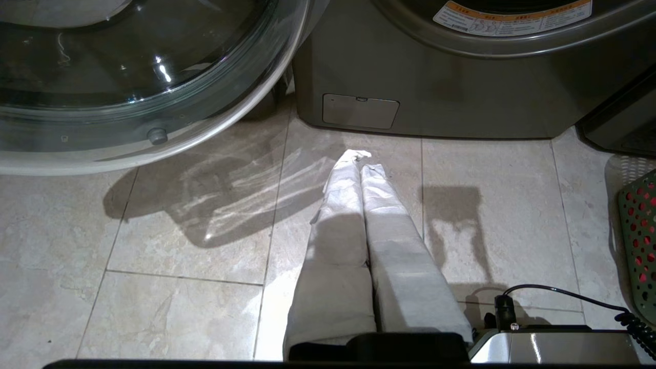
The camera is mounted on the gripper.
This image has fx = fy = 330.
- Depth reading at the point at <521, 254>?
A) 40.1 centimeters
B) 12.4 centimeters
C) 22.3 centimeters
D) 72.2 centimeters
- D) 72.2 centimeters
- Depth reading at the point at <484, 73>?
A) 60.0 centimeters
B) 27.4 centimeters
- A) 60.0 centimeters
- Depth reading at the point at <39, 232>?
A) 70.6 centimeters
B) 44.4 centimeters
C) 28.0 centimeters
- A) 70.6 centimeters
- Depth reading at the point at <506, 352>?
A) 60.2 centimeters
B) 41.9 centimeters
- B) 41.9 centimeters
